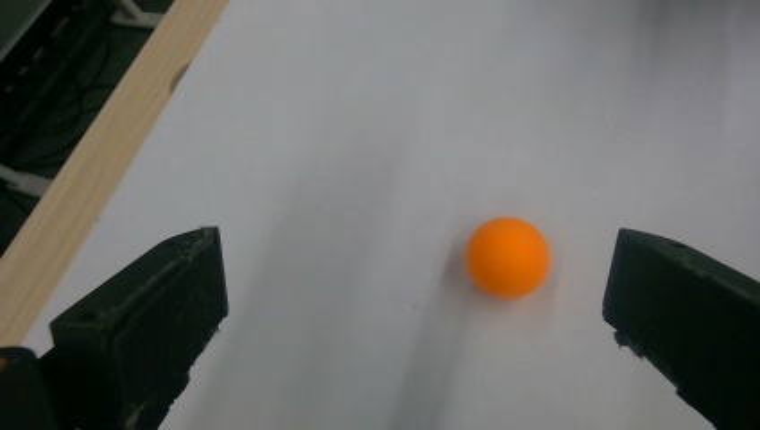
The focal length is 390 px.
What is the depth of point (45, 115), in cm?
146.6
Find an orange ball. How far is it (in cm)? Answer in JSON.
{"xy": [508, 246], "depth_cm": 18.0}
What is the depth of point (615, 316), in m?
0.08
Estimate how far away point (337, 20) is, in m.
0.32
